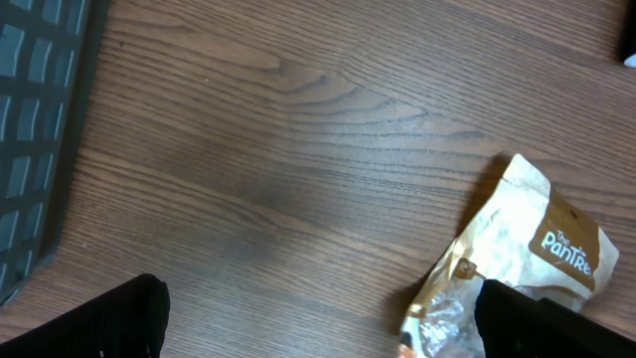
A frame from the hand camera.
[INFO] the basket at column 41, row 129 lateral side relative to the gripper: Left.
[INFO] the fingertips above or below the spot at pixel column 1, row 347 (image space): Above.
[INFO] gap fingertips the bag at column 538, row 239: 9.9 in.
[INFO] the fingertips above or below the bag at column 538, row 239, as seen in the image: Below.
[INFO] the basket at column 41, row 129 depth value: 8.1 in.
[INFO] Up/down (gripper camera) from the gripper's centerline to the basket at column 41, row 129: Up.
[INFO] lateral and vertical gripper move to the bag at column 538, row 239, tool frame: 7.2 in right and 3.5 in down.
